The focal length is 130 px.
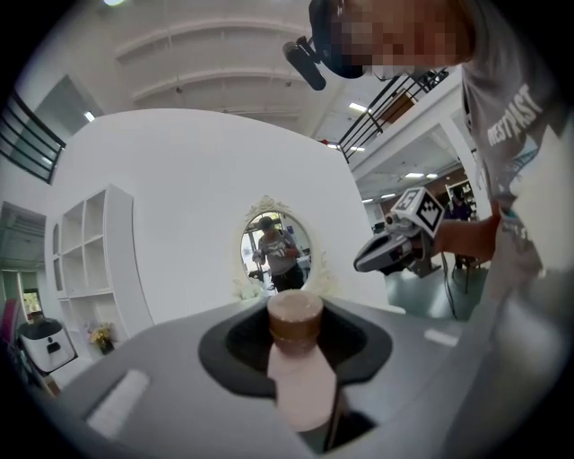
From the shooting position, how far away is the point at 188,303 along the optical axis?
0.685 meters

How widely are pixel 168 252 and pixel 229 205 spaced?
50.8 cm

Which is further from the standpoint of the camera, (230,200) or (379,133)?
(379,133)

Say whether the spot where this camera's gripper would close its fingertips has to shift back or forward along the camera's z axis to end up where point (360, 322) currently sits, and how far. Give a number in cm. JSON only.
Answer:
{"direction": "back", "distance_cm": 4.8}

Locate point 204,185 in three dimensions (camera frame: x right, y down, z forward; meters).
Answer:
(-0.567, -0.311, 0.803)

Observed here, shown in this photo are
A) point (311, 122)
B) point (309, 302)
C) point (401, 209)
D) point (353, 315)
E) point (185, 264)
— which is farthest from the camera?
point (311, 122)

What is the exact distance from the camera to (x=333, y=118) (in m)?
3.752

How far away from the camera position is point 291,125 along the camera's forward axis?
421.9cm

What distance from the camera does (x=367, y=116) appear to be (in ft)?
8.554

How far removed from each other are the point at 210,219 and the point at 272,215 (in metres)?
0.407

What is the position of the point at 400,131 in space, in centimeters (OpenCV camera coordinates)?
(240.0, -215.3, 201.5)

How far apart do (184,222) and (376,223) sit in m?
7.137

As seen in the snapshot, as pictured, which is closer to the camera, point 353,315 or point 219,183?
point 353,315

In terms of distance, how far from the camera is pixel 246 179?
88.2cm

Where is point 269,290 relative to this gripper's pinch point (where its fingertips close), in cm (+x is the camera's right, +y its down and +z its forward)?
(-13.3, 33.4, 71.5)

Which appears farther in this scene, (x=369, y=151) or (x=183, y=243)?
(x=369, y=151)

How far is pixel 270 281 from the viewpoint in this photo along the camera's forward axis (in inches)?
33.03

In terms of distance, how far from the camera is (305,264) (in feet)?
3.065

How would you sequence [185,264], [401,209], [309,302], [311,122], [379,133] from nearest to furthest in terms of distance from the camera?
[309,302], [401,209], [185,264], [379,133], [311,122]

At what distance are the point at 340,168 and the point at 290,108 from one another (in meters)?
4.251

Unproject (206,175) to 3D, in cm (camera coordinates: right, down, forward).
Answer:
(-56.8, -38.6, 81.3)

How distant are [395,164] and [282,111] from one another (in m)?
3.896

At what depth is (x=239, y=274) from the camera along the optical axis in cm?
78.0

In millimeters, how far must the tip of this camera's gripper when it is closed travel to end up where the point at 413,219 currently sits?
238

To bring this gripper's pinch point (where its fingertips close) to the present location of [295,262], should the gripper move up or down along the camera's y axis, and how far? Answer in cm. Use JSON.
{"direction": "down", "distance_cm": 16.2}

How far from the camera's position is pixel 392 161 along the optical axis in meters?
2.749

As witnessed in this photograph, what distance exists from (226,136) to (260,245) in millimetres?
899
